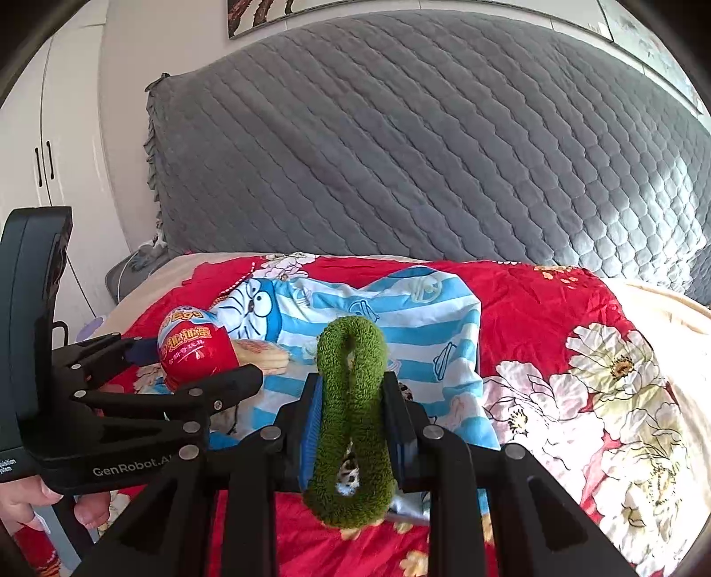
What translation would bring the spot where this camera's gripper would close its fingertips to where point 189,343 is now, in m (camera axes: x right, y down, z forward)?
(-0.093, -0.018, 0.003)

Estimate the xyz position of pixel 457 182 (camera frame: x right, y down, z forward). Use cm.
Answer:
(18.9, -23.4, 43.3)

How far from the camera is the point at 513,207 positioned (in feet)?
1.375

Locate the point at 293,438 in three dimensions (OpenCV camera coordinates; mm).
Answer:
(-17, 38, 72)

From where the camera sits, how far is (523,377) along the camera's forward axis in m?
0.225

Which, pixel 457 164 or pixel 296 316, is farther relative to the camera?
pixel 457 164

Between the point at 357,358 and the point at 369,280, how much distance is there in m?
0.302

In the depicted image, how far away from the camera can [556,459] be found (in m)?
0.147

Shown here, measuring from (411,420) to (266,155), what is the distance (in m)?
0.594

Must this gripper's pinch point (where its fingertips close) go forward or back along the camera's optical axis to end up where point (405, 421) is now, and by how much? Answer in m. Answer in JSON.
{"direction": "back", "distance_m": 0.050}

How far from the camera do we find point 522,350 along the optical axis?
251 mm

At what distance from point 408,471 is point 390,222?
489mm

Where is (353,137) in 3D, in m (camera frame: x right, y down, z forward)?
(-0.001, -0.327, 0.444)

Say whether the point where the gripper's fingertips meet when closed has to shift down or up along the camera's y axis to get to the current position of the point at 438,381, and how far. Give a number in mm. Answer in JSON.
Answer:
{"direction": "down", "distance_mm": 31}

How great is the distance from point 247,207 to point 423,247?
40.1 centimetres

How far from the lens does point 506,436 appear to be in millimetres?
179

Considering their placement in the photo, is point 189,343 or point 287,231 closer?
point 189,343

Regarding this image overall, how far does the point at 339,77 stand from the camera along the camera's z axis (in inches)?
15.27

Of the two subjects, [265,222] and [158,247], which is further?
[158,247]

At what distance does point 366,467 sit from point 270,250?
0.583m

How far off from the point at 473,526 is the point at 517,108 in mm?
572

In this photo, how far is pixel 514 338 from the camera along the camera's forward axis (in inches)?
10.53

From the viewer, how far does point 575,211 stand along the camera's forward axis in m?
0.375

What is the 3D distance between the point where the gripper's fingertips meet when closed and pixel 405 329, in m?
0.175

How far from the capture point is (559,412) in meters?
0.182

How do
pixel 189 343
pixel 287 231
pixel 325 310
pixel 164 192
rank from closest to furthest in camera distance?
pixel 189 343, pixel 325 310, pixel 287 231, pixel 164 192

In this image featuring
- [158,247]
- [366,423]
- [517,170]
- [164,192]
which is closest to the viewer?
[366,423]
